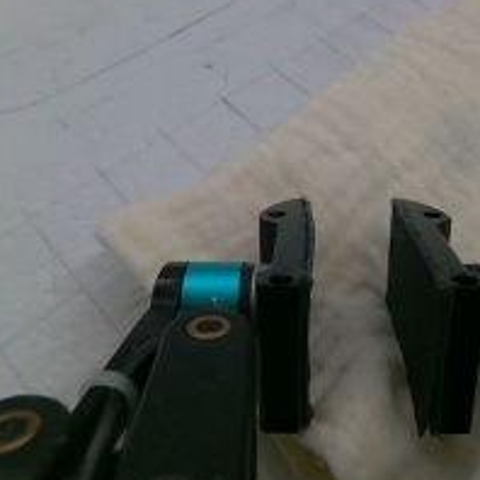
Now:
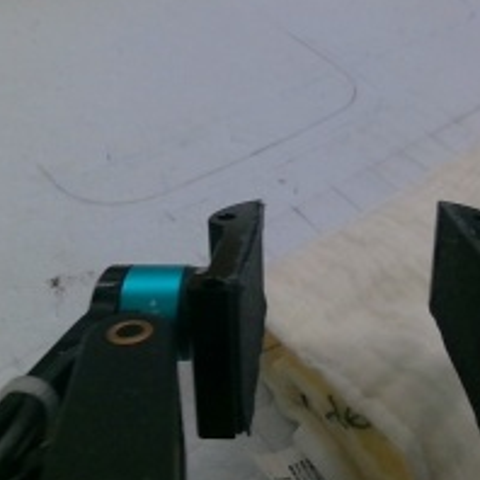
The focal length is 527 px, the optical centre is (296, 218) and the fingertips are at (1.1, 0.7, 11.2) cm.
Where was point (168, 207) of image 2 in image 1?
[60, 111]
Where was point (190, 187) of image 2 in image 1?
[90, 84]
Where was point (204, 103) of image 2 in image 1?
out of view
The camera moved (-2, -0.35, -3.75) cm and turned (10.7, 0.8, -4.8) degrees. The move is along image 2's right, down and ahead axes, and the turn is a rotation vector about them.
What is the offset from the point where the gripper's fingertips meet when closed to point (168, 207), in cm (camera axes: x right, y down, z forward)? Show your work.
In image 1: (60, 111)
Lens distortion: small
With the camera's turn undone = (60, 111) rotated by (-10.7, -0.8, 4.8) degrees = (62, 191)
Disparity in x = 62 - 168 = -106 px
Pixels from centre = 62 - 296 = -234 px
Depth = (focal length × move right - pixels from centre × move ahead) / disparity = (527 × (-2) - (-234) × (-3.75)) / (-106) = (-1054 - 877.5) / (-106) = -1931.5 / (-106) = 18.2 cm
Right of the camera = (x - centre x) × depth / focal length = (168 - 296) × 18.2 / 527 = -4.4 cm
Down from the camera = (y - centre y) × depth / focal length = (207 - 218) × 18.2 / 527 = -0.4 cm
From the fingertips = (right, down, depth) - fingertips = (-4.4, -0.4, 18.2) - (1.1, 0.7, 11.2) = (-5.5, -1.1, 7.0) cm
Between the fingers? no
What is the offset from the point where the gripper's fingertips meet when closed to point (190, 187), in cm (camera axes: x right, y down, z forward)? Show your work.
In image 1: (90, 84)
Lens distortion: small
With the camera's turn undone = (90, 84) rotated by (-10.7, -0.8, 4.8) degrees = (96, 168)
Disparity in x = 96 - 190 = -94 px
Pixels from centre = 96 - 296 = -200 px
Depth = (focal length × move right - pixels from centre × move ahead) / disparity = (527 × (-2) - (-200) × (-3.75)) / (-94) = (-1054 - 750) / (-94) = -1804 / (-94) = 19.2 cm
Right of the camera = (x - centre x) × depth / focal length = (190 - 296) × 19.2 / 527 = -3.9 cm
Down from the camera = (y - centre y) × depth / focal length = (187 - 218) × 19.2 / 527 = -1.1 cm
From the fingertips = (right, down, depth) - fingertips = (-3.9, -1.1, 19.2) - (1.1, 0.7, 11.2) = (-5.0, -1.8, 8.0) cm
Between the fingers? no
